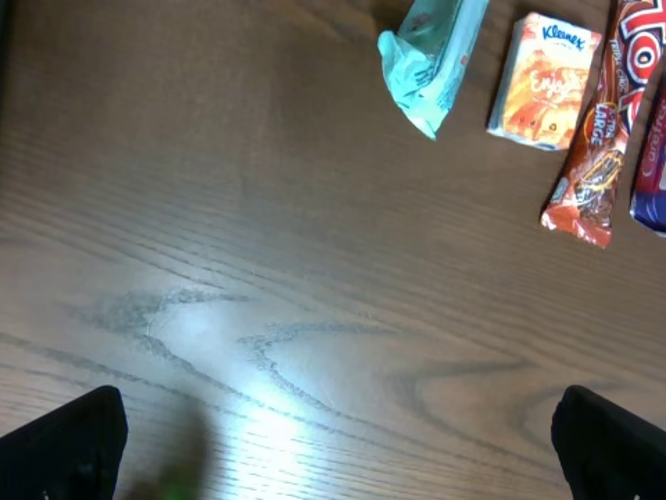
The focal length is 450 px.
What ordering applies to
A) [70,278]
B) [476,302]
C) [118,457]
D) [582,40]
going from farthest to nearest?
[476,302], [70,278], [582,40], [118,457]

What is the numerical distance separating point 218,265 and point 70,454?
233 mm

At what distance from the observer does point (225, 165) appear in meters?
0.297

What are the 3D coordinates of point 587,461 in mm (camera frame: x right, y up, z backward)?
(47, -39, -83)

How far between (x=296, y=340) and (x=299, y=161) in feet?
0.411

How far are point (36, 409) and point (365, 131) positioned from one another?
0.295 m

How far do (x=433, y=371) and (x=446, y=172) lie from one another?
5.78 inches

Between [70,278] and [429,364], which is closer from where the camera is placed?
[70,278]

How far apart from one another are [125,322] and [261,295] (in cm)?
9.3

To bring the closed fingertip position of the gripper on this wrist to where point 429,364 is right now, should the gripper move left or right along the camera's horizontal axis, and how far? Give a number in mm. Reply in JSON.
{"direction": "right", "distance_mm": 72}

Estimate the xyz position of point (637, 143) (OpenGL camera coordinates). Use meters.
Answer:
(0.223, 0.078, -0.324)

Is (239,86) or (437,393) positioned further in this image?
(437,393)

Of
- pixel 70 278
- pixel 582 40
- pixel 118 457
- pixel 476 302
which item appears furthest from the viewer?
pixel 476 302

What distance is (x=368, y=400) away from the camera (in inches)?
13.21

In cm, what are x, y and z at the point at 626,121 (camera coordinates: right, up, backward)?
(19.3, 8.4, -29.1)

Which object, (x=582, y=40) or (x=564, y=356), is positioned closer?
(x=582, y=40)

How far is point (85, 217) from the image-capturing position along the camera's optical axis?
0.959 ft

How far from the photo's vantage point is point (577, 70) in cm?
28.1

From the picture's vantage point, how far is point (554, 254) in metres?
0.332

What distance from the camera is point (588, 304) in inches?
13.48

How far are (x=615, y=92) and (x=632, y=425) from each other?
29.5 cm

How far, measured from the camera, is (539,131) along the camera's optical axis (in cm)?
28.9

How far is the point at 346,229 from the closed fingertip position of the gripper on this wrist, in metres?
0.223

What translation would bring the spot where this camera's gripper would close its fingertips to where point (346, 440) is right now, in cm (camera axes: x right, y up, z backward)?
(1.0, -11.0, -24.4)

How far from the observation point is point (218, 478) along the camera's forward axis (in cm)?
33.3

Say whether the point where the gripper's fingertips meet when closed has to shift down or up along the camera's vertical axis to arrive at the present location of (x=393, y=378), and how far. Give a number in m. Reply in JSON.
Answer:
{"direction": "down", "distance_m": 0.062}

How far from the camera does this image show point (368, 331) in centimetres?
32.6
